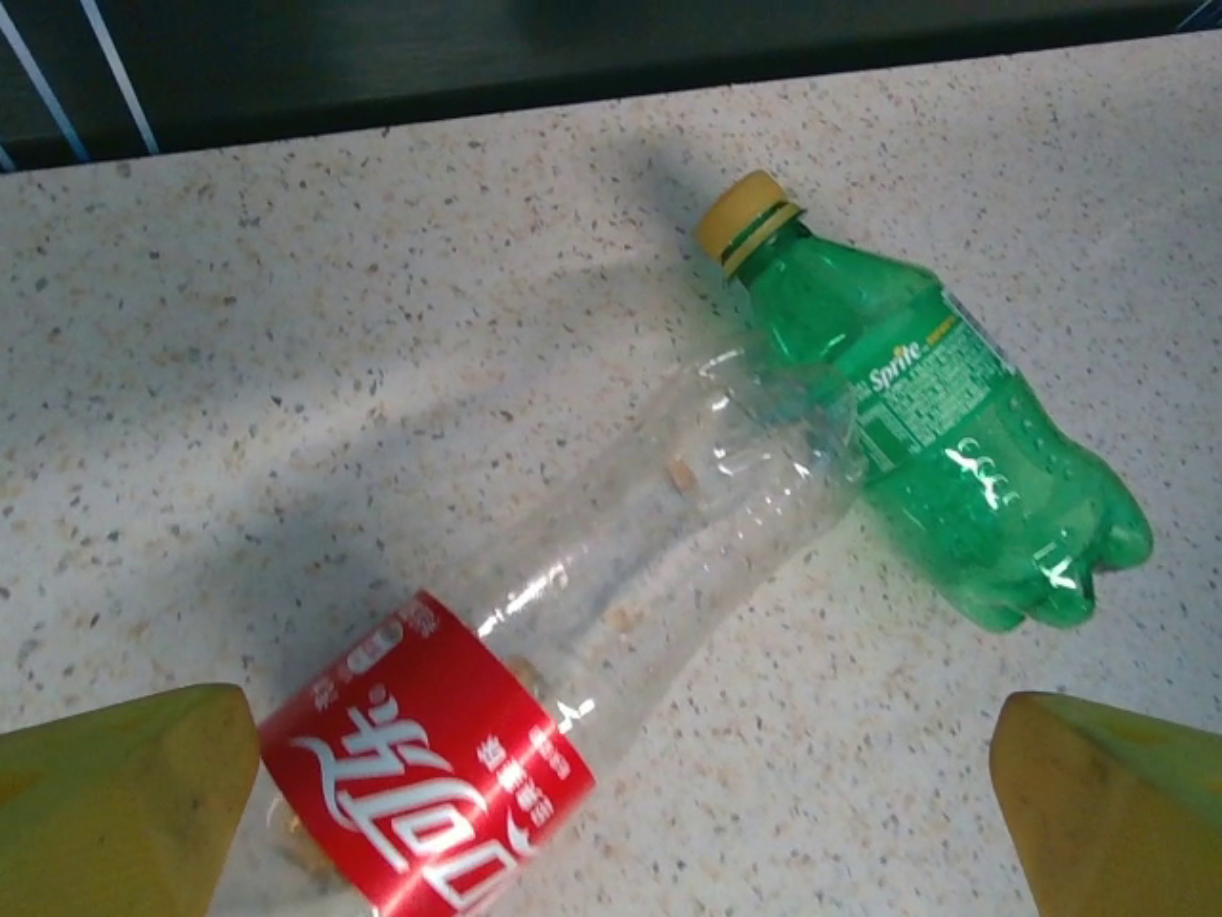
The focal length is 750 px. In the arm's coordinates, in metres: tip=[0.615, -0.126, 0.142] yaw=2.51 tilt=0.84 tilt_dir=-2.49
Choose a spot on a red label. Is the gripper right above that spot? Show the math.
Red label: at (428, 763)
Spot straight below the gripper: (532, 720)
Error right in the image ≈ -0.019 m
Error up in the image ≈ -0.008 m
Image right, in the arm's axes = (cos(yaw), sin(yaw)) = (cos(2.51), sin(2.51)) = (-0.807, 0.590)
Image up, in the arm's axes = (-sin(yaw), cos(yaw)) = (-0.590, -0.807)
Move = error right · image right + error up · image up = -0.019 · (-0.807, 0.590) + (-0.008) · (-0.590, -0.807) = (0.020, -0.005) m
Target = tip + move = (0.615, -0.126) + (0.020, -0.005) = (0.635, -0.131) m
Distance to move = √(0.020² + (-0.005)²) = 0.021 m
Lined up (within 0.02 m)? 0.021 ≥ 0.02, so no
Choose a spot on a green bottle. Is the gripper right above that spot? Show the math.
Green bottle: at (936, 449)
Spot straight below the gripper: (532, 720)
Error right in the image ≈ 0.112 m
Error up in the image ≈ 0.071 m
Image right, in the arm's axes = (cos(yaw), sin(yaw)) = (cos(2.51), sin(2.51)) = (-0.807, 0.590)
Image up, in the arm's axes = (-sin(yaw), cos(yaw)) = (-0.590, -0.807)
Move = error right · image right + error up · image up = 0.112 · (-0.807, 0.590) + 0.071 · (-0.590, -0.807) = (-0.132, 0.009) m
Target = tip + move = (0.615, -0.126) + (-0.132, 0.009) = (0.483, -0.117) m
Distance to move = √((-0.132)² + 0.009²) = 0.132 m
Lined up (within 0.02 m)? 0.132 ≥ 0.02, so no
